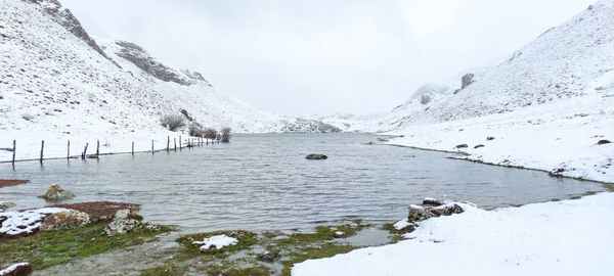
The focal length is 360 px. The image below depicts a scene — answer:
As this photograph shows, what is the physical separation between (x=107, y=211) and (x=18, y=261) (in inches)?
250

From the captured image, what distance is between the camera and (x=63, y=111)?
59.6m

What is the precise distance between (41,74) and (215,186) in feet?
210

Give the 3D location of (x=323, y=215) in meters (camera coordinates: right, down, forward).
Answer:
(0.75, 3.45, 16.17)

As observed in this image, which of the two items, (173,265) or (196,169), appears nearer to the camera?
(173,265)

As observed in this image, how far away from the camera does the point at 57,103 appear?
61.4 m

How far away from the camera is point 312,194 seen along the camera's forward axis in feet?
69.6

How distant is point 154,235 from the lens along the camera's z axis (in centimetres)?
1243

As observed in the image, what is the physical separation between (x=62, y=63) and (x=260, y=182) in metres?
74.8

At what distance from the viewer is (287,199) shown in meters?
19.7

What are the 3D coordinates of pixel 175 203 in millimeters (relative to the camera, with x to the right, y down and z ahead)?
(-6704, 3365, 18453)

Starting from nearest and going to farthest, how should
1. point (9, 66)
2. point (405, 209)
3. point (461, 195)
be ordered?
point (405, 209)
point (461, 195)
point (9, 66)

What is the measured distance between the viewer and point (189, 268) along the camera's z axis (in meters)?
9.39

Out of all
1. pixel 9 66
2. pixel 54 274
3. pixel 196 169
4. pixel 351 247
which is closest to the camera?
pixel 54 274

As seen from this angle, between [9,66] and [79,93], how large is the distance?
37.1 ft

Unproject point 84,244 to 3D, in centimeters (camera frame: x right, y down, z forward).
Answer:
(-700, 336, 1138)

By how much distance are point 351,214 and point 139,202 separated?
1093 centimetres

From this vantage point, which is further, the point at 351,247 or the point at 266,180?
the point at 266,180

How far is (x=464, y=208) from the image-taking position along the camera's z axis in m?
14.1

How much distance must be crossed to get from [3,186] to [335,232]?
72.7ft

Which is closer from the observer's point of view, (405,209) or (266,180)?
(405,209)

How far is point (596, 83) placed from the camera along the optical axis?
75375mm

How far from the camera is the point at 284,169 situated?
34.8 meters
